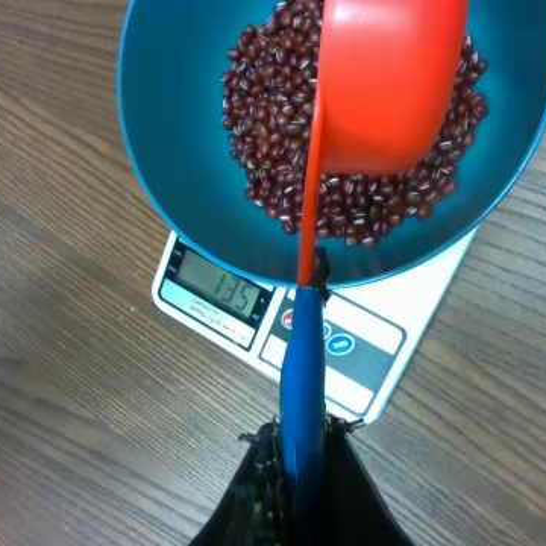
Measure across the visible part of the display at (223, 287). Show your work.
True size ≈ 5.0 cm
Endpoints: (180, 264), (254, 304)
Apparent size = sqrt((254 - 180)^2 + (304 - 264)^2) = 84 px
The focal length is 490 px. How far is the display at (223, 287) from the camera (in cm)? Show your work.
Depth = focal length * true size / apparent size = 490 * 5.0 / 84 = 29.2 cm
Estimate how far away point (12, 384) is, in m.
0.346
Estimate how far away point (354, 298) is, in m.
0.255
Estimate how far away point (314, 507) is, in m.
0.069
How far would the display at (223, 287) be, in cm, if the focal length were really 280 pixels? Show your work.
Depth = focal length * true size / apparent size = 280 * 5.0 / 84 = 16.7 cm
